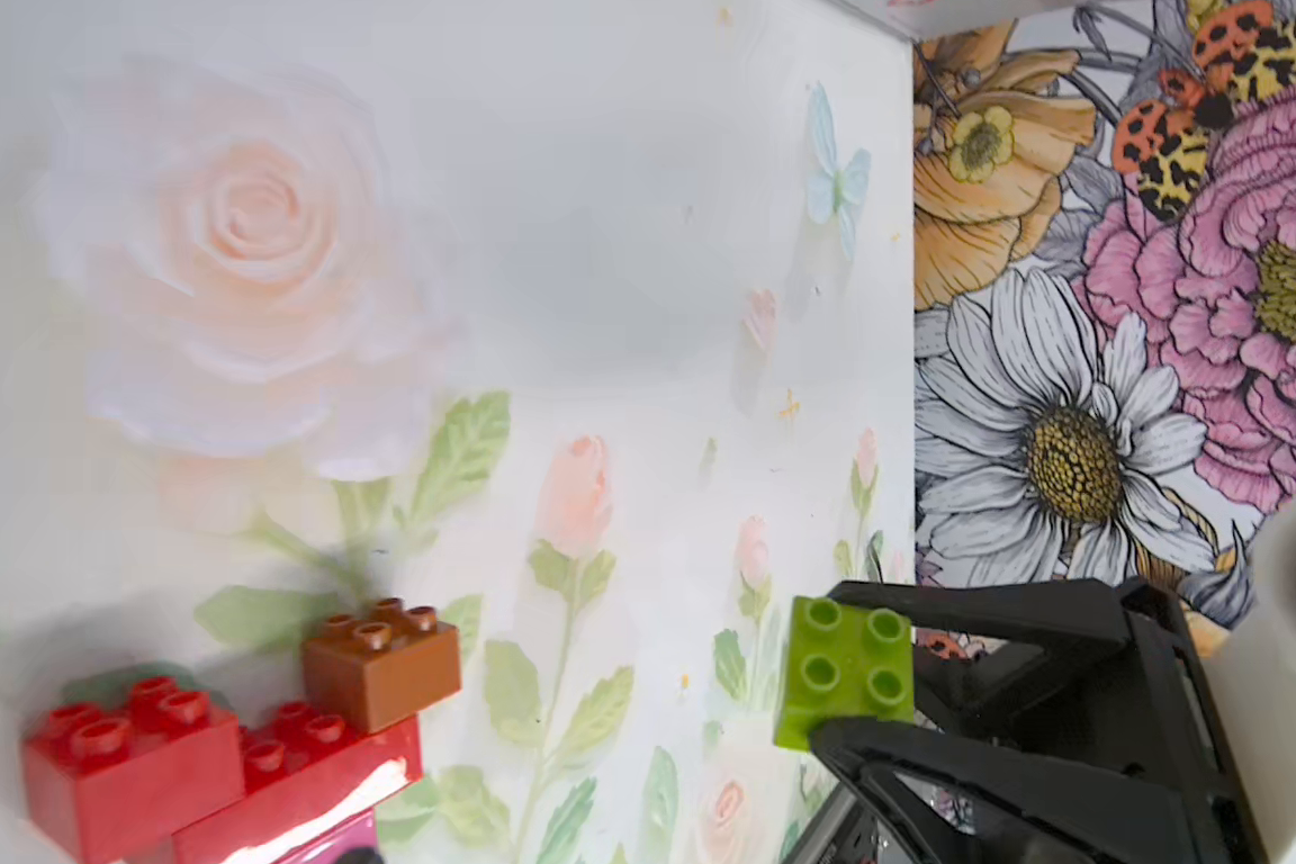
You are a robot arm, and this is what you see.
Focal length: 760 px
Seen by the camera, which item is not farther right, the lime-green lego brick @ column 849, row 646 or the orange-brown brick @ column 385, row 660?
=> the orange-brown brick
In the picture, is moving to the orange-brown brick @ column 385, row 660 from the centre a move away from or towards the left edge?
=> towards
If the hand sits mid-frame, which side of it, right or left, has less room to spare because of the lime-green lego brick @ column 849, row 646?
=> right
